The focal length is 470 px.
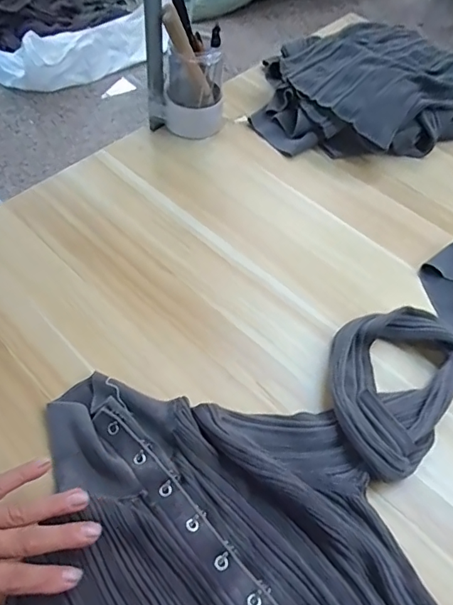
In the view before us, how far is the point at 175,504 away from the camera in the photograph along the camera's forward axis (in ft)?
1.26

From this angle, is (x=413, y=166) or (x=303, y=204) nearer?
(x=303, y=204)

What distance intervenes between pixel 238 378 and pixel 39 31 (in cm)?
202.5

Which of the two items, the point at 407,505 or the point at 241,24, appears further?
the point at 241,24

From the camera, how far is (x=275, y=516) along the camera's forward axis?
392 mm

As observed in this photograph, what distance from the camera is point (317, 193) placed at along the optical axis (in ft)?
2.06

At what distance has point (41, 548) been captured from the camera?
326 millimetres

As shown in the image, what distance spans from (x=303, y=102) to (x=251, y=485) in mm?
517

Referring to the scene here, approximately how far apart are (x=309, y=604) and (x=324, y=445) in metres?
0.13

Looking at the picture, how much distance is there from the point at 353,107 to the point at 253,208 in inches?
7.54

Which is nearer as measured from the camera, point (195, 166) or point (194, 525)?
point (194, 525)

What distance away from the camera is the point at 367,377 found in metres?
0.47

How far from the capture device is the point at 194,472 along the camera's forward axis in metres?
0.40

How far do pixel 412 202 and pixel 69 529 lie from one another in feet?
1.79

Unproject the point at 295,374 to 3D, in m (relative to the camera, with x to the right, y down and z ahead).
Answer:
(0.069, 0.072, 0.475)

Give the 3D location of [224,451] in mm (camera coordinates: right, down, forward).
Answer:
(-2, 129, 407)

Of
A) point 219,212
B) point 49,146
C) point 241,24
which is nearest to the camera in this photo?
point 219,212

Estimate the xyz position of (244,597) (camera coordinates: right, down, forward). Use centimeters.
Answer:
(1.3, 22.1, 35.0)

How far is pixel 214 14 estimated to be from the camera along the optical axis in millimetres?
2309

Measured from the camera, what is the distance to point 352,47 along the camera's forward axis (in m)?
0.70

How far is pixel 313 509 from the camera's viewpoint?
381 mm

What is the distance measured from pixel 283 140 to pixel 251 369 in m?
0.36

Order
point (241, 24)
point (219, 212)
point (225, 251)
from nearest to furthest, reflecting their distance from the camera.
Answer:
point (225, 251) → point (219, 212) → point (241, 24)
